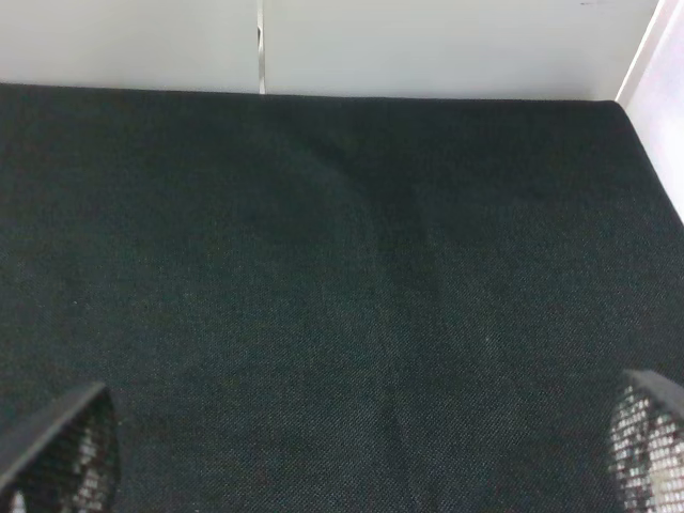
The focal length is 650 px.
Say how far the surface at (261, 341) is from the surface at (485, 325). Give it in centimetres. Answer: 16.4
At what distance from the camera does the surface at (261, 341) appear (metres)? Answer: 0.454
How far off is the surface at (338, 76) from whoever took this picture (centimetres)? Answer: 66.2
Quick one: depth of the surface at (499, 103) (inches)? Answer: 26.6
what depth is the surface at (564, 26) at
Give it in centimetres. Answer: 63.5
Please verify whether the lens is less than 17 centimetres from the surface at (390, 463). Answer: no
